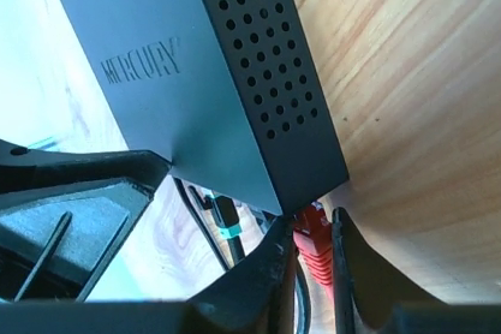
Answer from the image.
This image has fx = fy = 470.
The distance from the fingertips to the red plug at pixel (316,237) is 0.7 cm.
